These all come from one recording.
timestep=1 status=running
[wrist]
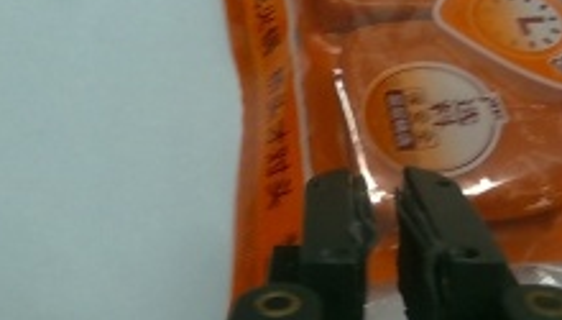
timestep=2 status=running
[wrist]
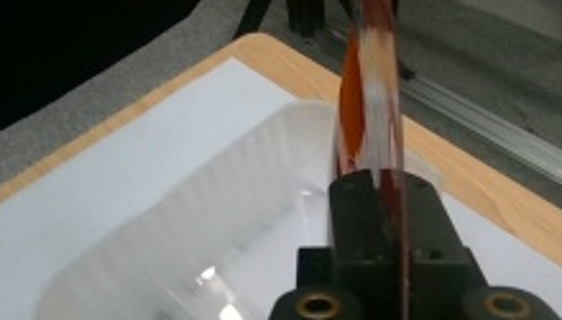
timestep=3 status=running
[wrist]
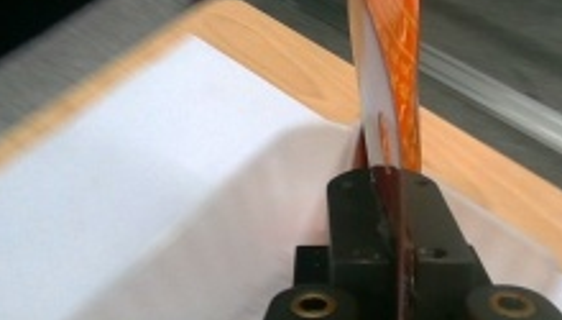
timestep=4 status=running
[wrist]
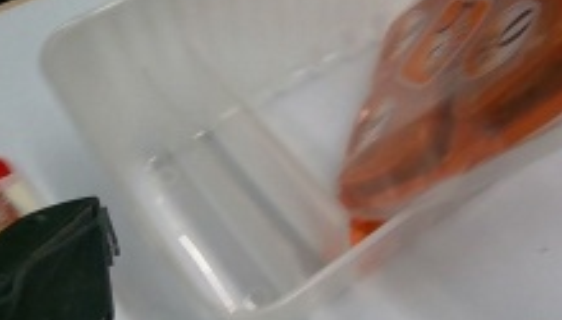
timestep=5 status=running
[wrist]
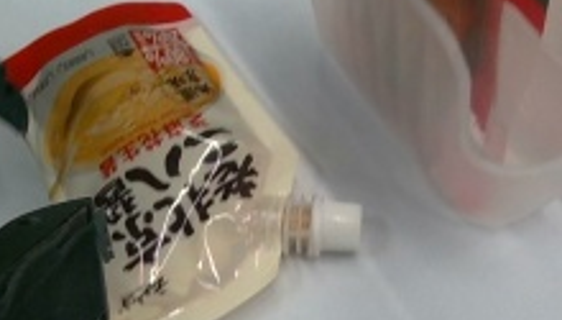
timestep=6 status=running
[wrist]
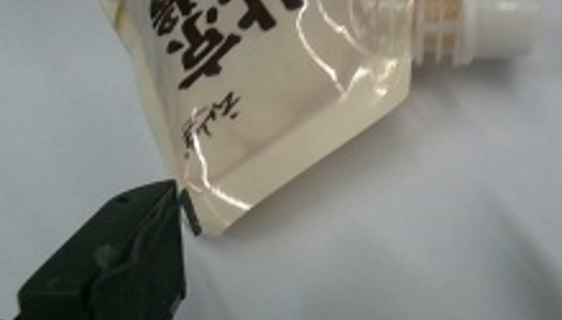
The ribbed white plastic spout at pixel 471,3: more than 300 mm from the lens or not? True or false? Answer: False.
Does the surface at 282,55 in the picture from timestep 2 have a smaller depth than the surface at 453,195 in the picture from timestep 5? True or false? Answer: False.
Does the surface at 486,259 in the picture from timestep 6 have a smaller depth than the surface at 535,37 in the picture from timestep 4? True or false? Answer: True.
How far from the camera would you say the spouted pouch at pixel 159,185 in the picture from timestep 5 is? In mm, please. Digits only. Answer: 208
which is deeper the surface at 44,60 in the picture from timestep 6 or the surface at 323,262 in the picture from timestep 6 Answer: surface at 44,60 in the picture from timestep 6
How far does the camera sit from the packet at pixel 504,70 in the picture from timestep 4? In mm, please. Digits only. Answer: 190
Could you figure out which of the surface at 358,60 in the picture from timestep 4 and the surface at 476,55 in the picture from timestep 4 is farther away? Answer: surface at 358,60 in the picture from timestep 4
